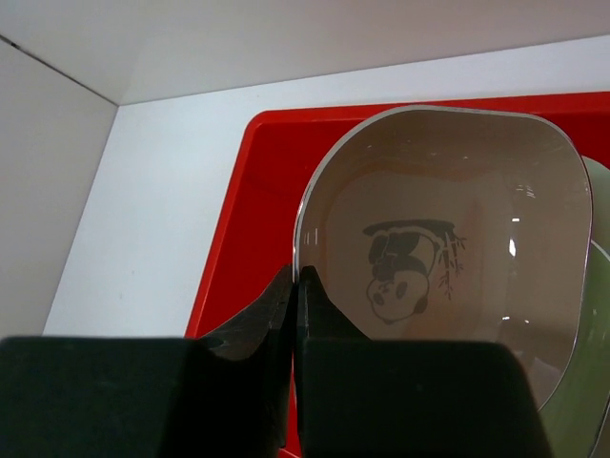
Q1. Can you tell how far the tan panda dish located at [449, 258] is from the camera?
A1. Approx. 17.6 centimeters.

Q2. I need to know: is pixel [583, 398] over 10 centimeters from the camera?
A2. Yep.

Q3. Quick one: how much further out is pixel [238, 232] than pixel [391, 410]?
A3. Approx. 28.4 centimeters.

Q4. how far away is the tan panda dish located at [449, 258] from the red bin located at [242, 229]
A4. Approx. 18.7 centimeters.

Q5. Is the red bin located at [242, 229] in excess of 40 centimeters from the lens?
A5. Nope.

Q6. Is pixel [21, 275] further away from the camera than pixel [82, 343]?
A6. Yep.

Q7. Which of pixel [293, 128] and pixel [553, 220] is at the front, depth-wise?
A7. Pixel [553, 220].

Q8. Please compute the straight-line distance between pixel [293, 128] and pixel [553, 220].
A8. Approx. 20.1 centimeters.

